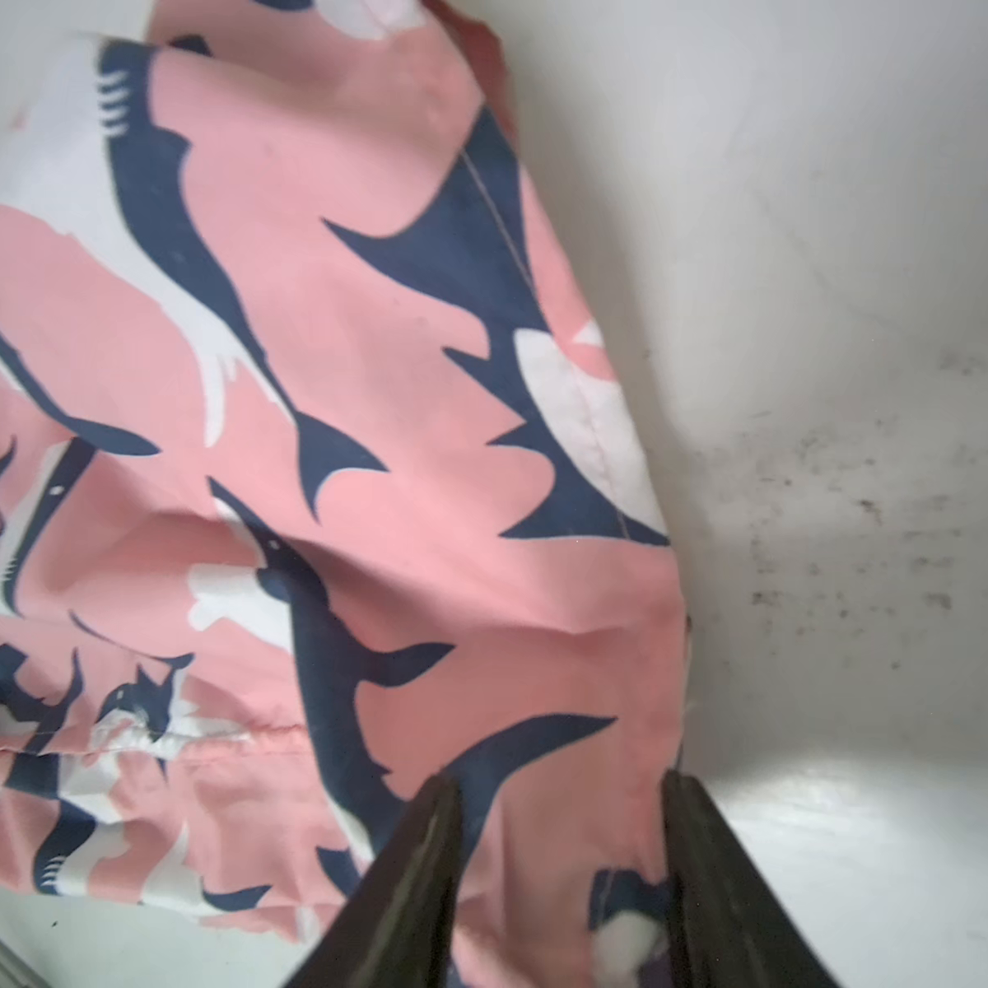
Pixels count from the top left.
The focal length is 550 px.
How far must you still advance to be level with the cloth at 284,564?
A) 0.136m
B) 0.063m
B
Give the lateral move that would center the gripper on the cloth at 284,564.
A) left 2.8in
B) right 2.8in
A
